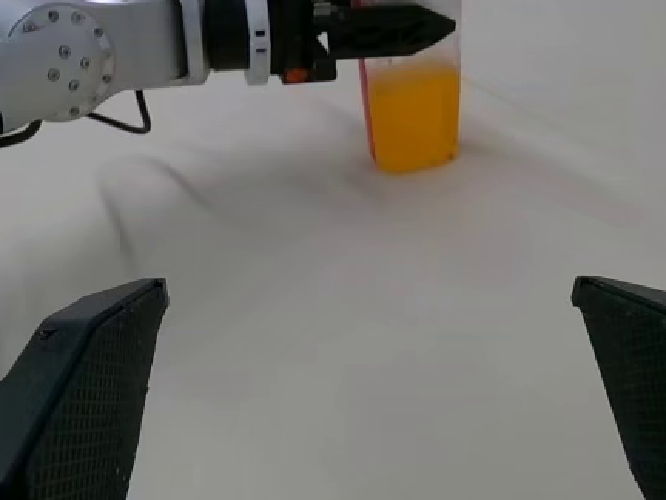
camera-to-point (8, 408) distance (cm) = 6.2
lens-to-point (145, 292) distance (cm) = 9.5
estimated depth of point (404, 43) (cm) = 32.4
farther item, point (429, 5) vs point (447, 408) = point (429, 5)
